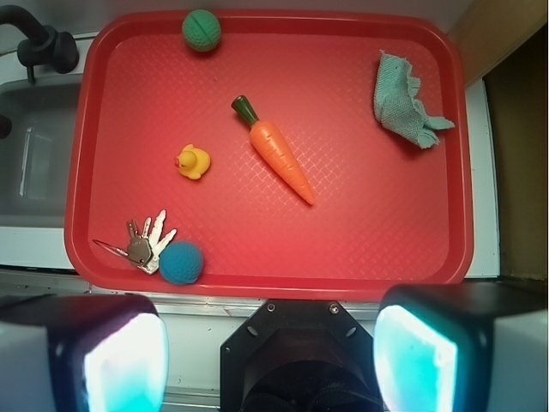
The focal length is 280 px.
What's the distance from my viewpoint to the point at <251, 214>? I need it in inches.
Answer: Somewhere near 11 inches.
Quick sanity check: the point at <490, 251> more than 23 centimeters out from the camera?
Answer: yes
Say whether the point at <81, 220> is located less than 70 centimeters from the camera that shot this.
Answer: yes
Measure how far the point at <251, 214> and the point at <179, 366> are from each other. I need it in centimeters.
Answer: About 17 centimeters.
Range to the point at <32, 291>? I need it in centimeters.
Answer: I'd estimate 29 centimeters.
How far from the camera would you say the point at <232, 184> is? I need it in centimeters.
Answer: 30 centimeters, roughly.
